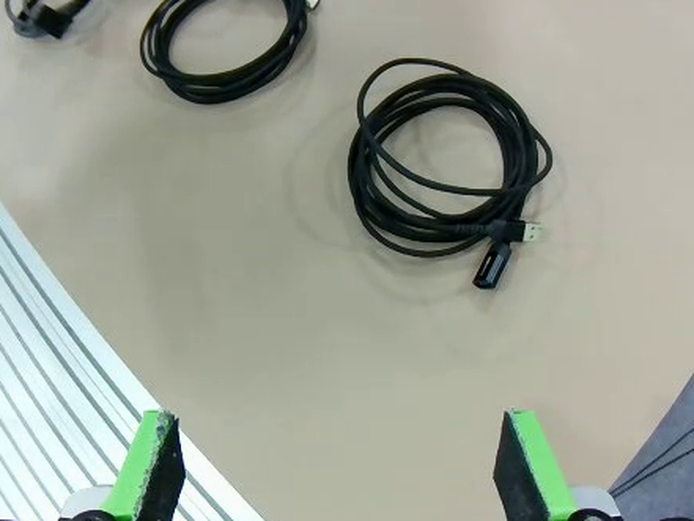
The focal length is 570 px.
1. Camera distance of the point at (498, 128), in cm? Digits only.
40.1
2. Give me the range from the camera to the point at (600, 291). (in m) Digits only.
0.358
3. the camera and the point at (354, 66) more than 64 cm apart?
No
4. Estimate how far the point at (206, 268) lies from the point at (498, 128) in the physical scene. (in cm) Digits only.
23.8
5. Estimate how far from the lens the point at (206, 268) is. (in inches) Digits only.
16.3
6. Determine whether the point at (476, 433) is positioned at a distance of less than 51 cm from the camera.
Yes
